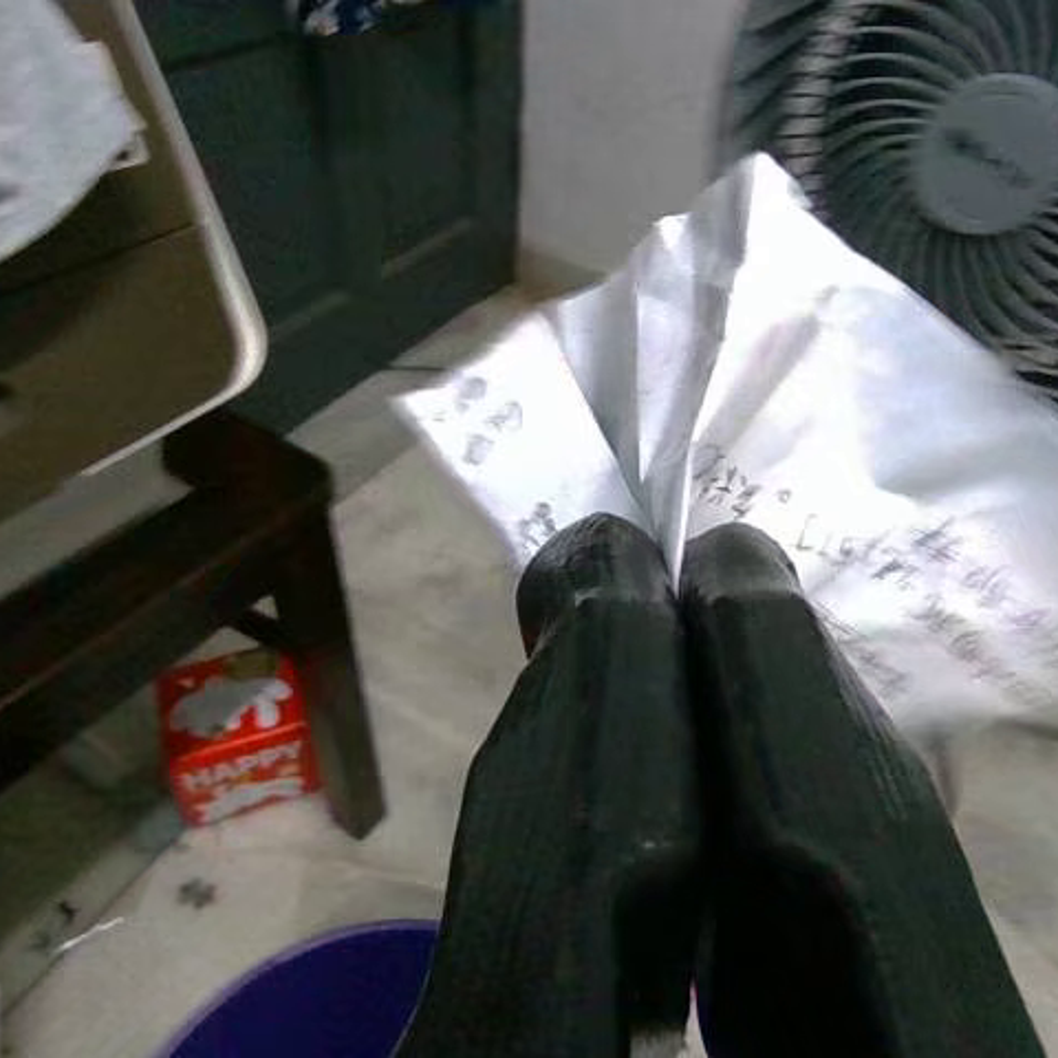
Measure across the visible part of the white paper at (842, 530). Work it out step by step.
True span ≈ 8.4 cm
Edge pixels: (574, 298), (1046, 706)
Span in pixels = √((1046 - 574)² + (706 - 298)²) = 624 px
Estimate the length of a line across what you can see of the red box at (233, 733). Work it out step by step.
True span ≈ 14.7 cm
Edge pixels: (217, 660), (250, 808)
Span in pixels = √((250 - 217)² + (808 - 660)²) = 152 px
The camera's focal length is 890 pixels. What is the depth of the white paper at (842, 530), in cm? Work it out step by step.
Distance = focal length · true span / span in pixels = 890 · 8.4 / 624 = 12.0 cm
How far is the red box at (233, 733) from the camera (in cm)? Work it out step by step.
Distance = focal length · true span / span in pixels = 890 · 14.7 / 152 = 86.1 cm
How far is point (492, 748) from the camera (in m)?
0.07
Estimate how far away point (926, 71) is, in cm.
38.5
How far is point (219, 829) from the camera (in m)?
0.85
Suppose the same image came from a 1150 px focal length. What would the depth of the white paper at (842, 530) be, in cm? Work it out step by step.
Distance = focal length · true span / span in pixels = 1150 · 8.4 / 624 = 15.5 cm
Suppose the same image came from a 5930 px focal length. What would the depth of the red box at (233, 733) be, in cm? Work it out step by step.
Distance = focal length · true span / span in pixels = 5930 · 14.7 / 152 = 573.5 cm
